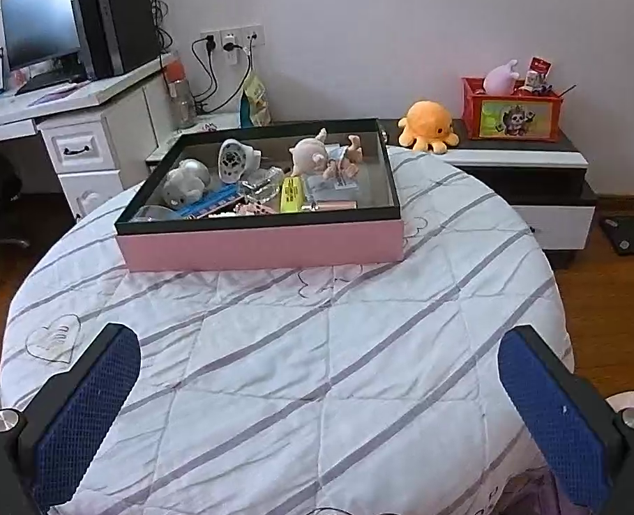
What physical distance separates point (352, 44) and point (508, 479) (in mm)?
1471

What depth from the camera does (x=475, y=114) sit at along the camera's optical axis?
127.8cm

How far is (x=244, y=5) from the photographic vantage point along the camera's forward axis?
1.361 meters

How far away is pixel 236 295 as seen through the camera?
1.266 feet

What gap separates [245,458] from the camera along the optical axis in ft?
0.830

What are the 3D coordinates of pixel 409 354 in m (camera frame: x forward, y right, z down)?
(0.310, 0.068, 0.073)

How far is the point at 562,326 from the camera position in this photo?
1.054 feet

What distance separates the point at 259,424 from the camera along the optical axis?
0.275m

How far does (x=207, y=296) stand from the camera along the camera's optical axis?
1.264 feet

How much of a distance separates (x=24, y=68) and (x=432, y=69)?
6.129ft

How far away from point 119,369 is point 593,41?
5.740 ft

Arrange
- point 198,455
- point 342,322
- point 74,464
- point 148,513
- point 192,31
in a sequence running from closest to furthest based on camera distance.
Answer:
1. point 74,464
2. point 148,513
3. point 198,455
4. point 342,322
5. point 192,31

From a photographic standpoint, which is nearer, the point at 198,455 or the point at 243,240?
the point at 198,455

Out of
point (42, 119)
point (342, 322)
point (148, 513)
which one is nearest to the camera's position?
point (148, 513)

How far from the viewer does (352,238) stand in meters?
0.388

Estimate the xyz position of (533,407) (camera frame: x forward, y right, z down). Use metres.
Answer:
(0.089, 0.051, 0.037)

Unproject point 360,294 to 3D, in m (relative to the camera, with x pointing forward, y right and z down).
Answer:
(0.370, 0.037, 0.032)

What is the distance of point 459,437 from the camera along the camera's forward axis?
249mm

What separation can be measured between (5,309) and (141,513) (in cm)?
170.0

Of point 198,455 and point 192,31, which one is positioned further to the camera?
point 192,31

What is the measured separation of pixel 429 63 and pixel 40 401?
1.576 metres

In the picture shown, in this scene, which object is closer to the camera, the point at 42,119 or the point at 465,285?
the point at 465,285

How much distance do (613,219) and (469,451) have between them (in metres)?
1.730
